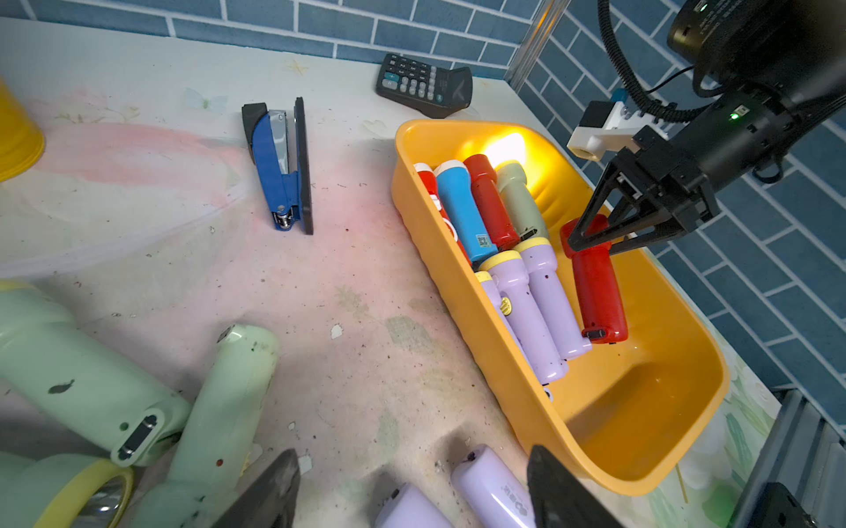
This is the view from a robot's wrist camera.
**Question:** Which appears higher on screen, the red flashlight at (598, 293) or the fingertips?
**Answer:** the red flashlight at (598, 293)

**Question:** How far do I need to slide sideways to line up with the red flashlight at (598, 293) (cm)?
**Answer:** right by 18.1 cm

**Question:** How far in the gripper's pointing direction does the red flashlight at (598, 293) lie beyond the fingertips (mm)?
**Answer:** 192 mm

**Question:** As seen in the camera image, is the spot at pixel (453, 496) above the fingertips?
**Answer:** no

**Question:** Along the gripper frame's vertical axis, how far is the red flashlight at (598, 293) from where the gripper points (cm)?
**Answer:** down by 5.2 cm

